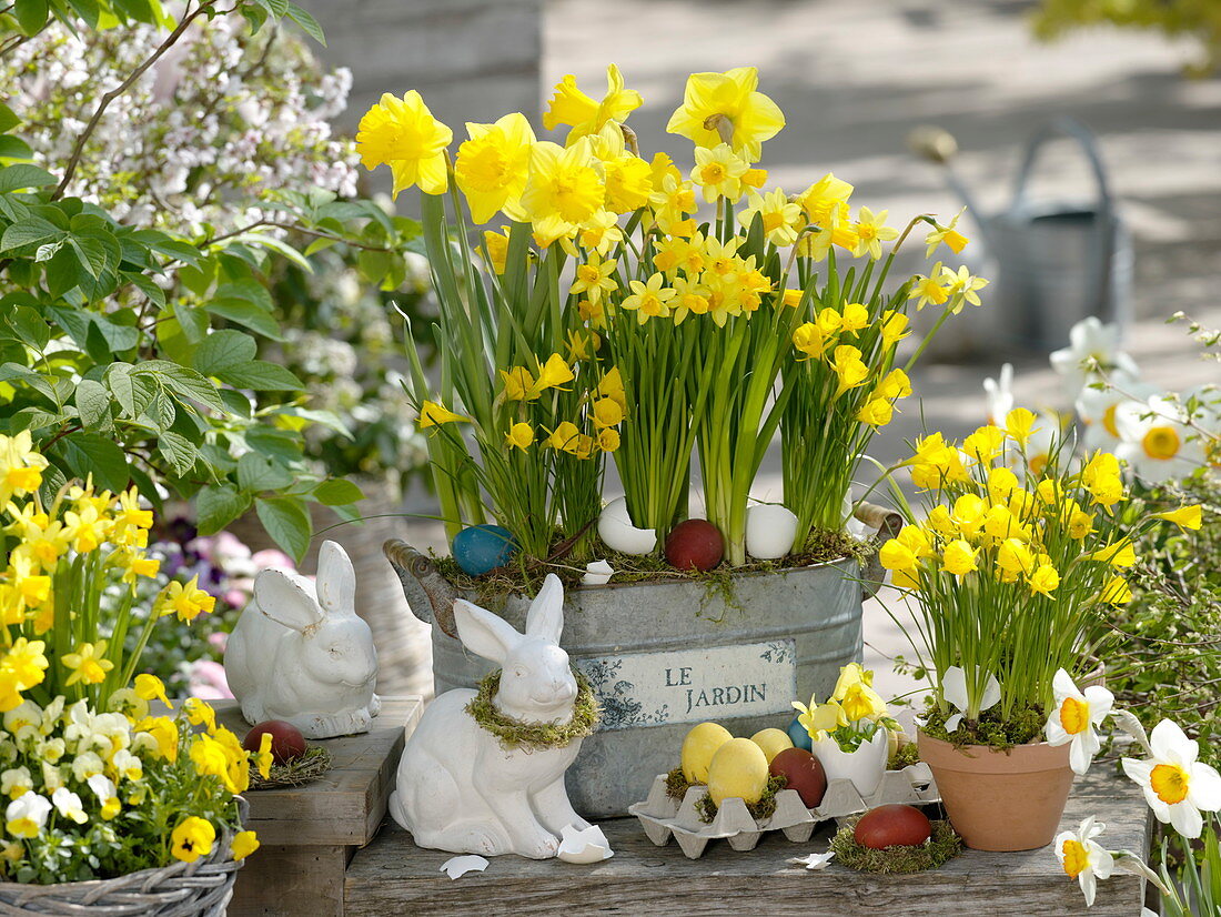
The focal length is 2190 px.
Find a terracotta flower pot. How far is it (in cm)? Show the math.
Position in the image: (1000, 792)
Edges: (920, 758), (1063, 808)
Apparent span = sqrt((1063 - 920)**2 + (808 - 758)**2) = 151 px
True span ~ 11.9 cm
Distance = focal length * true span / apparent span = 2190 * 11.9 / 151 = 172.6 cm
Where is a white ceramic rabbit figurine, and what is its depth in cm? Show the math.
Position in the image: (475, 759)
Edges: (463, 853), (548, 576)
Apparent span = sqrt((548 - 463)**2 + (853 - 576)**2) = 290 px
True span ~ 22.9 cm
Distance = focal length * true span / apparent span = 2190 * 22.9 / 290 = 172.9 cm
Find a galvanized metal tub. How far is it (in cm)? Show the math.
Position in the image: (670, 659)
Edges: (436, 671), (861, 648)
Apparent span = sqrt((861 - 436)**2 + (671 - 648)**2) = 426 px
True span ~ 35.2 cm
Distance = focal length * true span / apparent span = 2190 * 35.2 / 426 = 181.0 cm
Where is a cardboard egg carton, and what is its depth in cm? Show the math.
Position in the image: (784, 816)
Edges: (643, 826), (936, 789)
Apparent span = sqrt((936 - 643)**2 + (826 - 789)**2) = 295 px
True span ~ 23.5 cm
Distance = focal length * true span / apparent span = 2190 * 23.5 / 295 = 174.5 cm
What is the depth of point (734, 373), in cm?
180.2
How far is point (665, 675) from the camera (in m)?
1.80
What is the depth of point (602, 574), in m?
1.78
